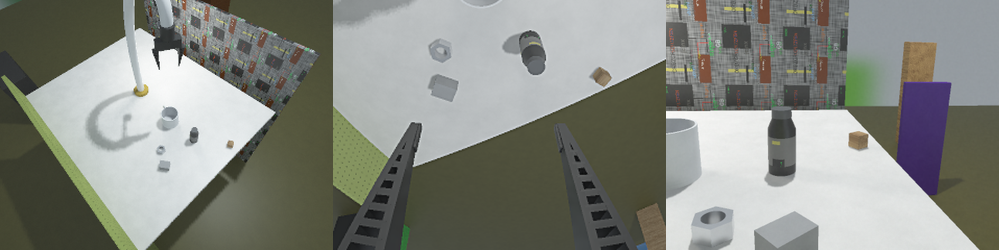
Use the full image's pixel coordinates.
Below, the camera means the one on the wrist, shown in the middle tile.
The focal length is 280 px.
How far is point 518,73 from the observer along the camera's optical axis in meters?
0.564

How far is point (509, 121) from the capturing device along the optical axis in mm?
659

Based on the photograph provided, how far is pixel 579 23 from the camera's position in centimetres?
48.5

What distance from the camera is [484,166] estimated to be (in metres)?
2.189

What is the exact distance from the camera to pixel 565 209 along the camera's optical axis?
273.4 cm

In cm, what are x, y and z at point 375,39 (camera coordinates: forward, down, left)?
(50.2, -16.6, 25.4)

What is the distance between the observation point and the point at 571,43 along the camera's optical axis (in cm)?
51.5

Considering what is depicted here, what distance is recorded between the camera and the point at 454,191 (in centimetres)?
245.1

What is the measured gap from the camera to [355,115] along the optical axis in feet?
2.127

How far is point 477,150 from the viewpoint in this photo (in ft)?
6.743
